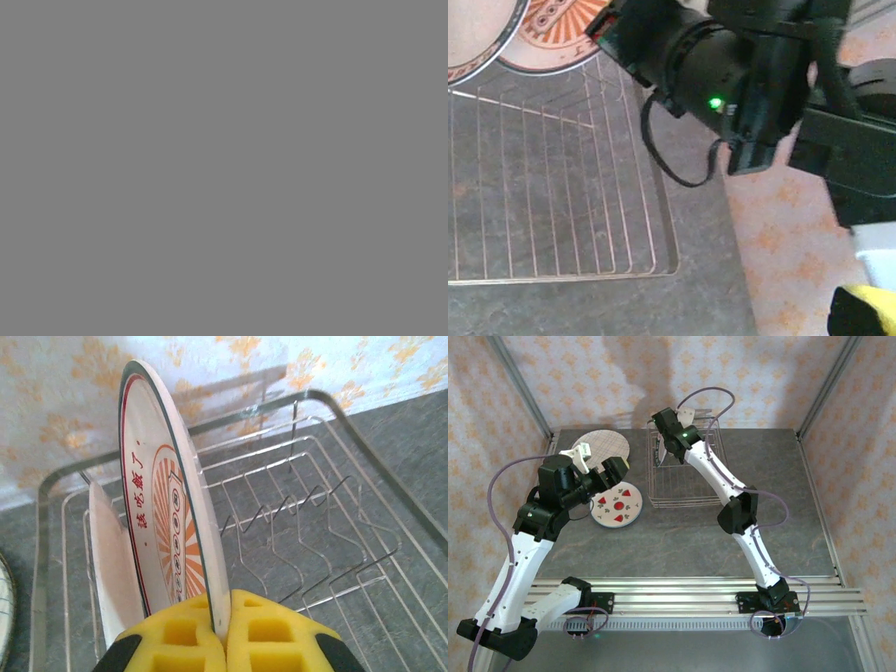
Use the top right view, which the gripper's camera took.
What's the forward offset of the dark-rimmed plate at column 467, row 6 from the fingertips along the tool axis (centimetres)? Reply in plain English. The fingertips would draw even with the dark-rimmed plate at column 467, row 6 after a forward move of 38.6 cm.
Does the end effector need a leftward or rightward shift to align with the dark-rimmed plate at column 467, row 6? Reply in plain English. Aligning the TCP with the dark-rimmed plate at column 467, row 6 requires a shift to the left.
